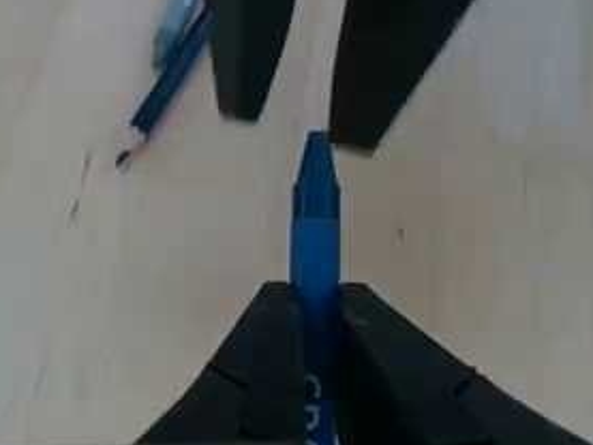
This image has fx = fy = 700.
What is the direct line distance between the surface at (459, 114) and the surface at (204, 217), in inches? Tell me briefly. The estimated distance from the surface at (204, 217) to the surface at (459, 114) is 3.7 inches.
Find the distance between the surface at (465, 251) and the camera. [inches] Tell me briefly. The depth of the surface at (465, 251) is 8.5 inches.
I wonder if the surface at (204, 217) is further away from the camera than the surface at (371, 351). yep
